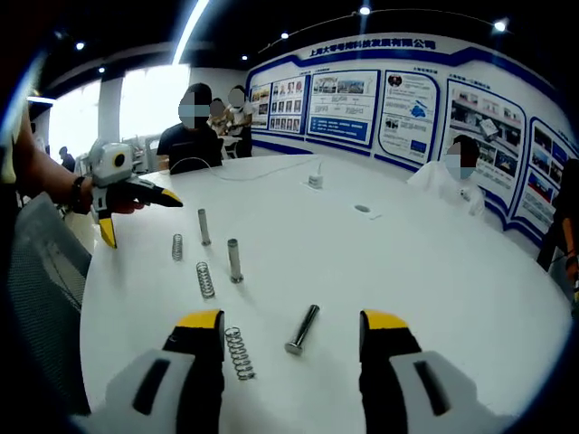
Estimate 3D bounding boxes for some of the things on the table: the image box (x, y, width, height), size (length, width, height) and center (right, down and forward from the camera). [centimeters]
metal pin: [228, 239, 15, 44]; [1.4, 0.8, 5.7]; [-6.2, 5.4, 20.9] cm

